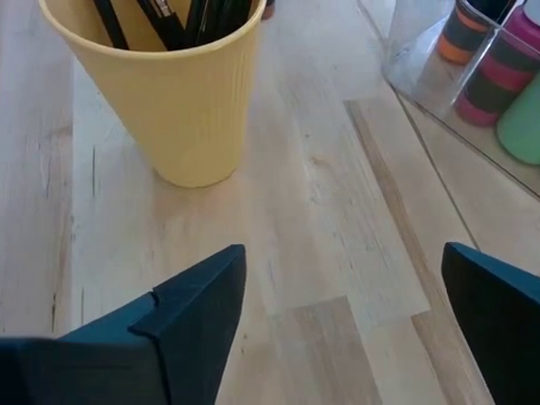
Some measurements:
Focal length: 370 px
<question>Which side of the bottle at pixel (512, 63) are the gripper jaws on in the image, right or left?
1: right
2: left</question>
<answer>2</answer>
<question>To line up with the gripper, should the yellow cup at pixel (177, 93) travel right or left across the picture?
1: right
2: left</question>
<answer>1</answer>
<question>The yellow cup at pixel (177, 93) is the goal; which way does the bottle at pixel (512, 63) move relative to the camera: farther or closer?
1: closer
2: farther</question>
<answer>1</answer>
